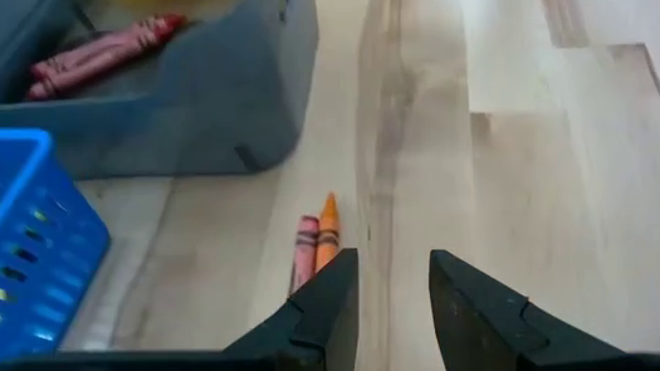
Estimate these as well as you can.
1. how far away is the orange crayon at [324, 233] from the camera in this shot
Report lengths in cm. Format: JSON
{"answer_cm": 16.4}
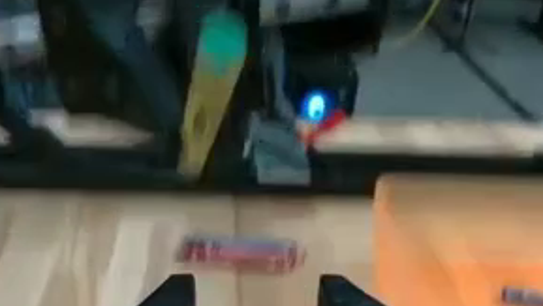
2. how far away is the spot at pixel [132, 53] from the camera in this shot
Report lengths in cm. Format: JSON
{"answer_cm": 17.7}
